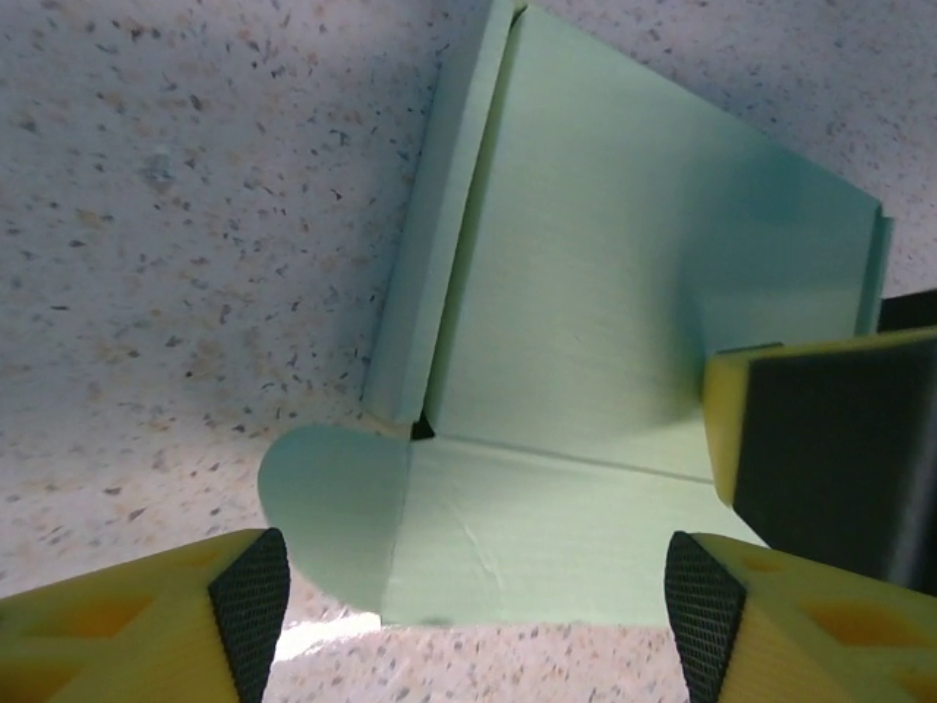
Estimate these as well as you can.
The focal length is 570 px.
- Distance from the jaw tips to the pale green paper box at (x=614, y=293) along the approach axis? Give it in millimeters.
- 70 mm
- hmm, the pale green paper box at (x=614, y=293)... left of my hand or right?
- Right
